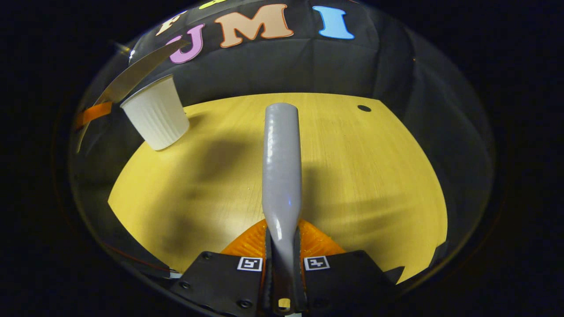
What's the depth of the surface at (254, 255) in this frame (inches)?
It's about 3.2 inches away.

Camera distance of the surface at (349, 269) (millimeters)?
It's about 55 millimeters away.

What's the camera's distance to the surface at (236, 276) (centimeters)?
I'd say 5.3 centimeters.

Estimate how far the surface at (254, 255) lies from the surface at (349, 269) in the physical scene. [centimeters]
I'd say 6.0 centimeters.

